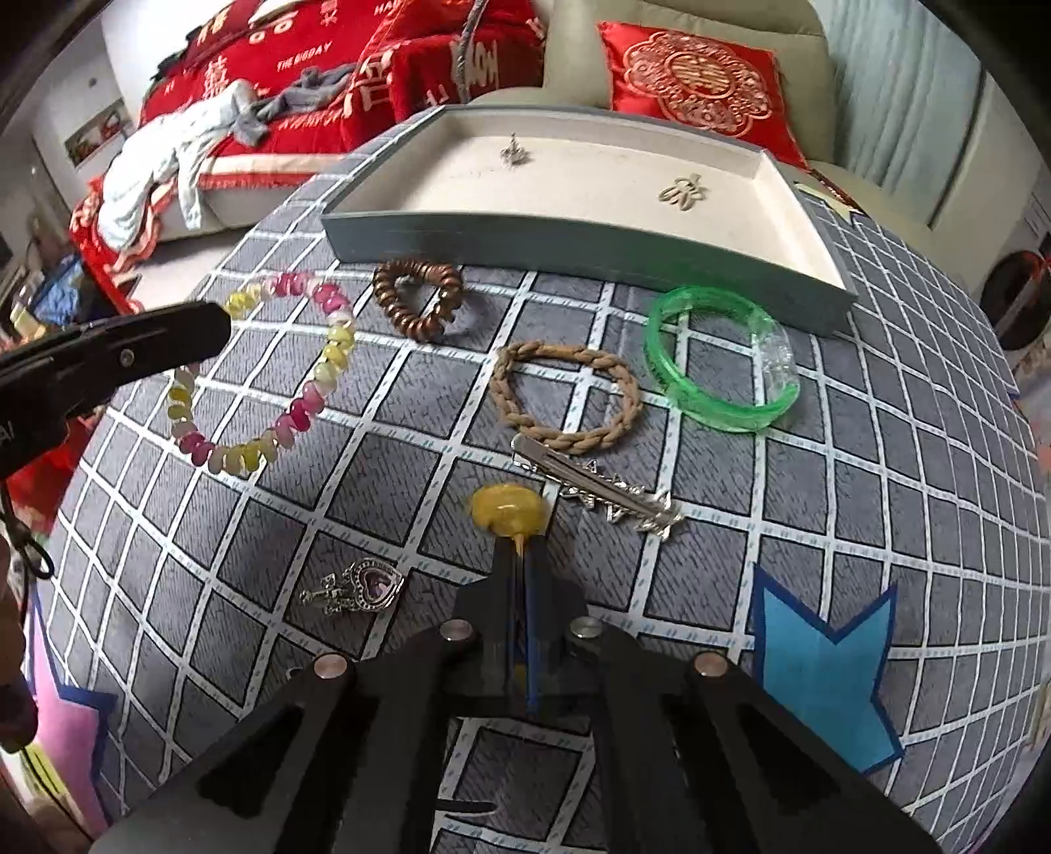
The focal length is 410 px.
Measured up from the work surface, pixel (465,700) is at 5.2 cm.
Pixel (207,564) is 0.0 cm above the work surface.
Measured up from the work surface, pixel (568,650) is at 4.4 cm.
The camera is 13.2 cm above the work surface.
